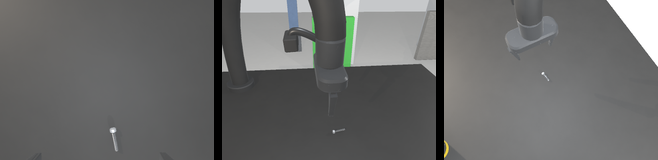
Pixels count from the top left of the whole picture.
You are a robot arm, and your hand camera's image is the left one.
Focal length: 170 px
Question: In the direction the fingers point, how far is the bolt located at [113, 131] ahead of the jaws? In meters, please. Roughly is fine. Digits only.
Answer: 0.11

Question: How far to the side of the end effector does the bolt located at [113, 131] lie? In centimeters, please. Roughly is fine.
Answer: 1 right

